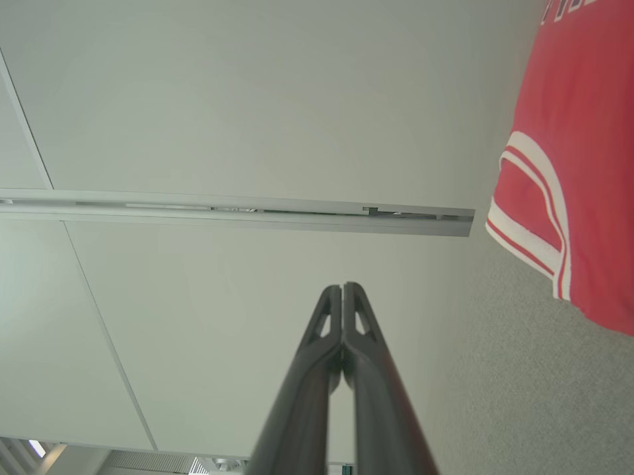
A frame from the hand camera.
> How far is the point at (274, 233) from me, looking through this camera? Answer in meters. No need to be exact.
0.81 meters
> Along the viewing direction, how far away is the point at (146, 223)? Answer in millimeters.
847 millimeters
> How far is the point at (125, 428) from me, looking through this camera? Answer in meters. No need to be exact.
1.22 meters
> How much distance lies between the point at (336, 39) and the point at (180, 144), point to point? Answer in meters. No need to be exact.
0.39 meters
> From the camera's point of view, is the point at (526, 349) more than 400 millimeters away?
no
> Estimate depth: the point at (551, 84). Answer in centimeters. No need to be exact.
18 centimeters
